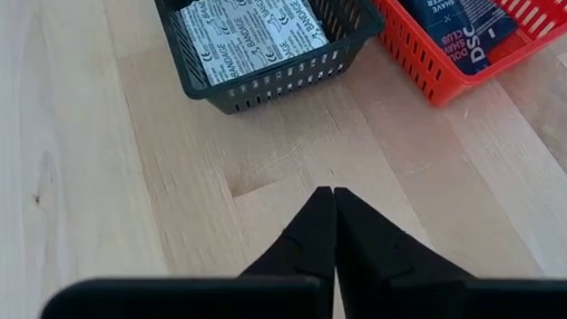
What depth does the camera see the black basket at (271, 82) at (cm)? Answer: 20.0 cm
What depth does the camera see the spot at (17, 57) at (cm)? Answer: 26.8 cm
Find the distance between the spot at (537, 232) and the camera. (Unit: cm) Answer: 19.5 cm
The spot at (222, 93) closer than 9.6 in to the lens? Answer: yes
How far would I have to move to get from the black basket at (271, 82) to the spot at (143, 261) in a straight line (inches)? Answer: 4.8 in
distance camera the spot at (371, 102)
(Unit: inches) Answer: 9.1 in
